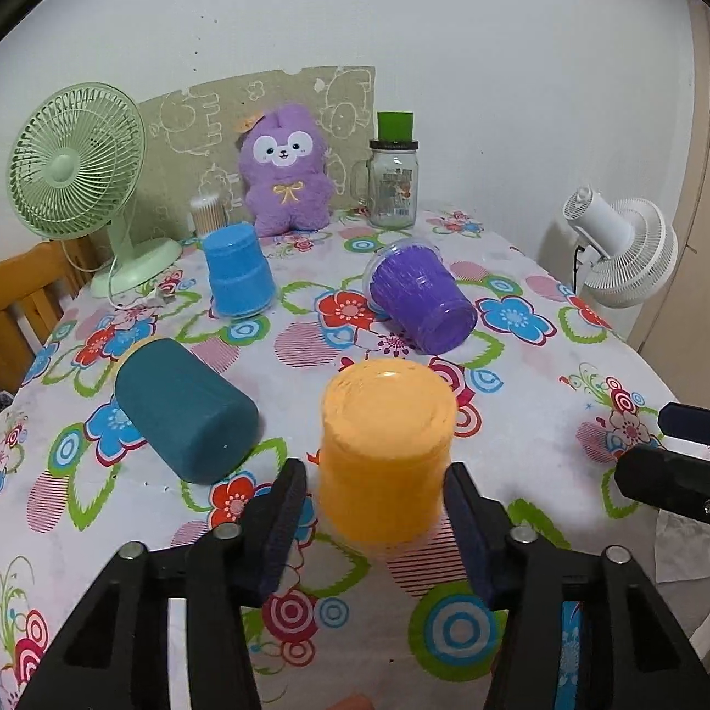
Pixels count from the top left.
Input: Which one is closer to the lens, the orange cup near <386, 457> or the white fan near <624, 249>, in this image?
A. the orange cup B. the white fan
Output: A
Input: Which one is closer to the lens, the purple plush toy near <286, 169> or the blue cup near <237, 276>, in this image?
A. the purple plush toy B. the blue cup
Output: B
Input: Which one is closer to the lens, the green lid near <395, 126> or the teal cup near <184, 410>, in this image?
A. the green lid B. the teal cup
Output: B
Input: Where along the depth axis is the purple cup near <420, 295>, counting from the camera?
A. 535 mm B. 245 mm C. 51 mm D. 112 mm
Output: B
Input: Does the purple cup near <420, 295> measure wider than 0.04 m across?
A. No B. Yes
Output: B
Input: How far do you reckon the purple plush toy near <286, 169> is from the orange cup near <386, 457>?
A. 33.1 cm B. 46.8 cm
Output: B
